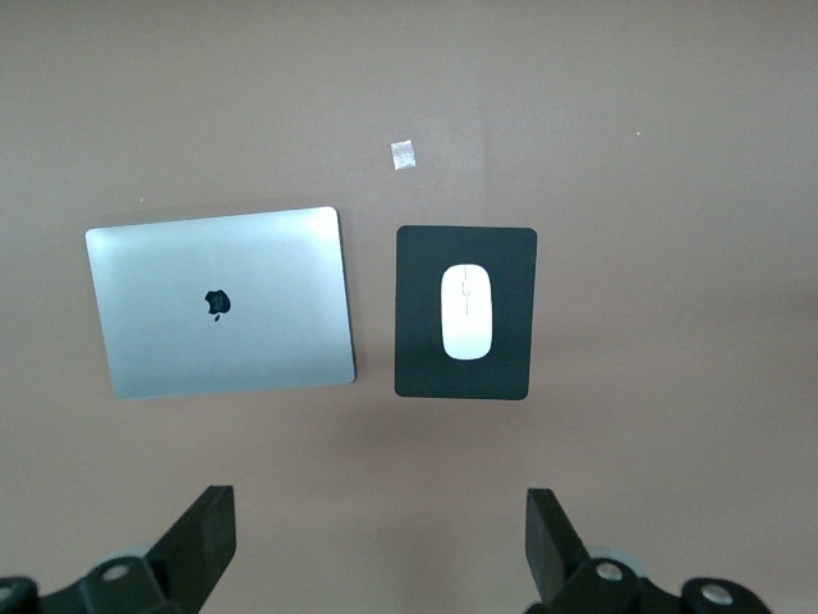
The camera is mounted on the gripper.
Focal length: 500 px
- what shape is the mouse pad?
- it's a rectangle with rounded corners.
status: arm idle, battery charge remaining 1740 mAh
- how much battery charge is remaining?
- there's 1740 mAh remaining.
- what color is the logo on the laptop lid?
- the logo is black.
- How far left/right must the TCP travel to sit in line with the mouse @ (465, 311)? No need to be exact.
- 73 mm to the right
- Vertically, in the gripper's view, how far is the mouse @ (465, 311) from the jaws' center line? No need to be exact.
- 26 mm up
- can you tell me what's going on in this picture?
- a closed silver laptop sits on a plain brownish surface, with a white mouse on a dark pad to its right. there's a small pale square above them, and two black gripper parts poke in from the bottom edge.
